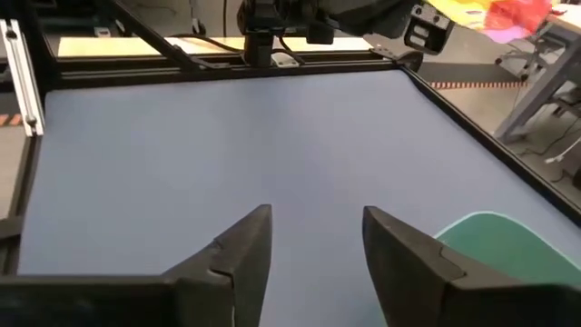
* **camera depth of the point at (81, 207):** 334 millimetres
* **camera depth of the point at (249, 54):** 582 millimetres
* **the point at (164, 245) range from camera:** 321 millimetres
* **measured depth of the point at (392, 299):** 81 millimetres
* **estimated depth of the point at (54, 123):** 416 millimetres
* **closer one (the point at (538, 90), the point at (236, 181)):** The point at (236, 181)
